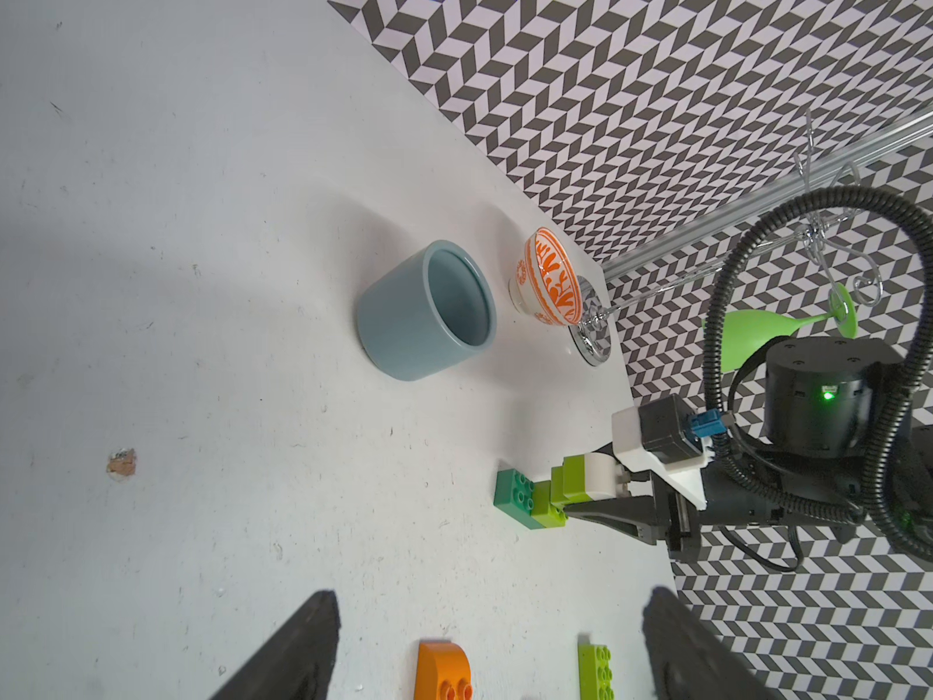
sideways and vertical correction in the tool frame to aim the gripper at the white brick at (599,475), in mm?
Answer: Shift 104 mm to the right and 124 mm down.
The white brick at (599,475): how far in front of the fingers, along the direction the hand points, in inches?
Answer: The white brick at (599,475): 7.5 in.
